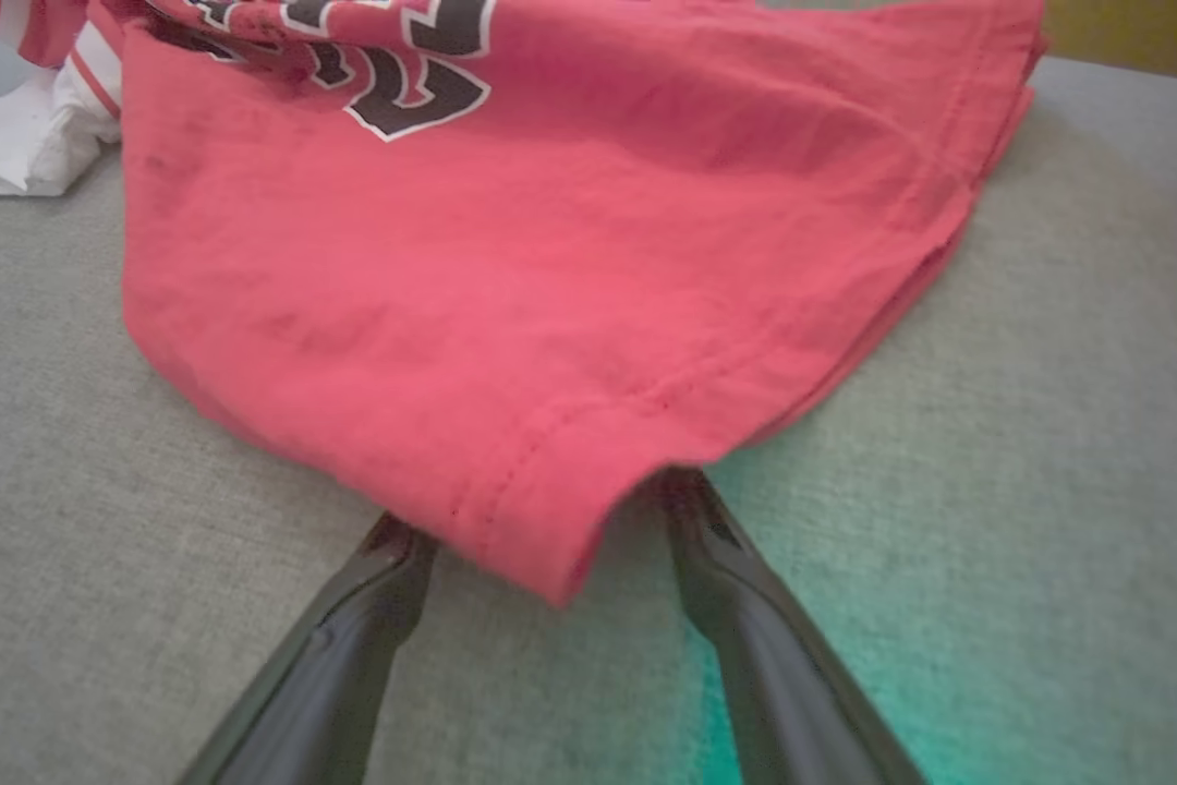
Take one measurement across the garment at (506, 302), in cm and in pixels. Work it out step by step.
Real size ~ 18.1 cm
Endpoints: (124, 302), (912, 302)
Size in the image = 912 - 124 = 788 px
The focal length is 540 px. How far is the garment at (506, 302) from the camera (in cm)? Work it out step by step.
Depth = focal length * real size / size in the image = 540 * 18.1 / 788 = 12.4 cm
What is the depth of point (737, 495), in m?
0.100
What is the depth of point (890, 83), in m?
0.146
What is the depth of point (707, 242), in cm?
12.9
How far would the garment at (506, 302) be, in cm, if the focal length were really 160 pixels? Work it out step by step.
Depth = focal length * real size / size in the image = 160 * 18.1 / 788 = 3.7 cm
